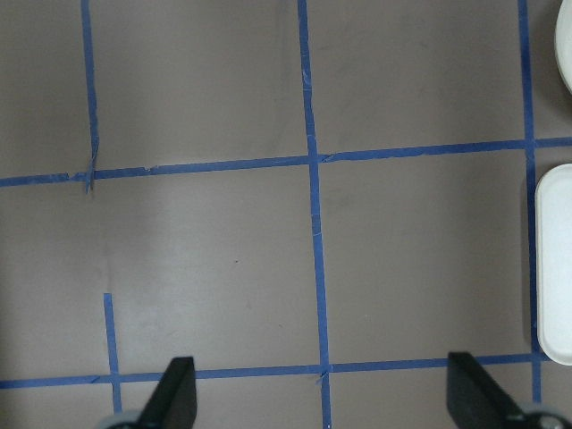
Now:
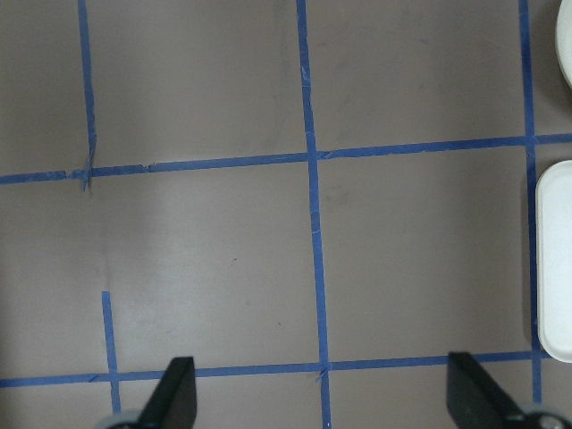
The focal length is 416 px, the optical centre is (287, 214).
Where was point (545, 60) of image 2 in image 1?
[545, 64]
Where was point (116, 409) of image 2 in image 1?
[117, 410]
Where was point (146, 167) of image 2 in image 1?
[148, 170]
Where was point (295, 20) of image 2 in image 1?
[296, 24]
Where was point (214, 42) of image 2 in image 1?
[216, 46]
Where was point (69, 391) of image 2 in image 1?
[70, 393]
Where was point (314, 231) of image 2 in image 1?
[314, 234]
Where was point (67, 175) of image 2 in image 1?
[70, 178]
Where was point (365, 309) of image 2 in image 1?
[366, 311]
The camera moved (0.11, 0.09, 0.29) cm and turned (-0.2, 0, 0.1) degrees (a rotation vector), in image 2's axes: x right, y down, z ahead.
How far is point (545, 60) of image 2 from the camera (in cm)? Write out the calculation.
Match in image 1: (545, 64)
Lens distortion: small
Without the rotation = (545, 64) rotated by (0.2, 0, -0.1) degrees = (545, 62)
Parallax in y = 62 - 60 = 2 px, too small to triangulate
Estimated depth ≈ 44.7 cm
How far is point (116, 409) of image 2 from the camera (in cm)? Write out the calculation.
Match in image 1: (117, 410)
Lens distortion: small
Without the rotation = (117, 410) rotated by (0.2, 0, -0.1) degrees = (118, 409)
Parallax in x = 118 - 116 = 2 px, too small to triangulate
Estimated depth ≈ 48.8 cm
